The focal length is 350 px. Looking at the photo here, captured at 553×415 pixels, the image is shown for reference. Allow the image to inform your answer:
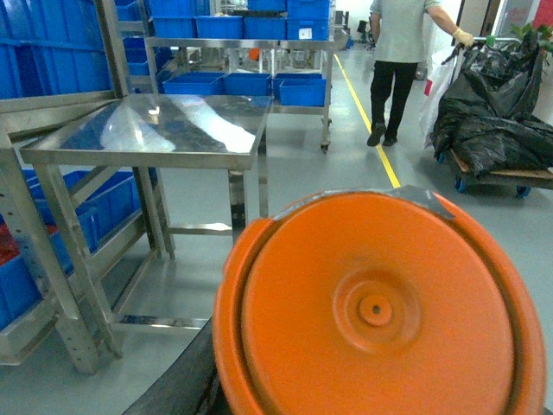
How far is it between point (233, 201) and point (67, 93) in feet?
2.172

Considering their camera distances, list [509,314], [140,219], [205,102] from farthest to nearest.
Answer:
1. [140,219]
2. [205,102]
3. [509,314]

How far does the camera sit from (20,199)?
80.8 centimetres

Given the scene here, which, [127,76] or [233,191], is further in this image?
[127,76]

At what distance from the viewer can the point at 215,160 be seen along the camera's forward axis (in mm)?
796

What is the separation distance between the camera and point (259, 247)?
0.240 feet

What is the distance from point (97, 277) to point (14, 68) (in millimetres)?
615

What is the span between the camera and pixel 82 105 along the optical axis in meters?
1.059

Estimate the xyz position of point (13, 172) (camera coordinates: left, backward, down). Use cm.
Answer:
(61.4, -78.4, -9.8)

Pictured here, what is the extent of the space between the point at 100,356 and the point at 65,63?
979 mm

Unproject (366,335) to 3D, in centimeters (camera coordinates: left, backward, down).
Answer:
(-1.8, -7.3, 2.5)

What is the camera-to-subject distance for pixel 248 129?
37.48 inches

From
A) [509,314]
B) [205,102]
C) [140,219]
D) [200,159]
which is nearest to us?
[509,314]

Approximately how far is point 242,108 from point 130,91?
1.573 feet

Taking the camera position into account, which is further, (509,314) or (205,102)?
(205,102)

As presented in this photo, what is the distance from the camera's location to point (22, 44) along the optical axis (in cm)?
93.1

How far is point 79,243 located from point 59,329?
0.287 meters

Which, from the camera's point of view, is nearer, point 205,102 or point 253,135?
point 253,135

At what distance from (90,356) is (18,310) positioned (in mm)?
293

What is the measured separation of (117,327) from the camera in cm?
111.1

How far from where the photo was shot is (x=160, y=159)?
2.626ft

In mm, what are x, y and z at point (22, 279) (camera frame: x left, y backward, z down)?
(692, -912, 171)

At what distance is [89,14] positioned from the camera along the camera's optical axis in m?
1.138
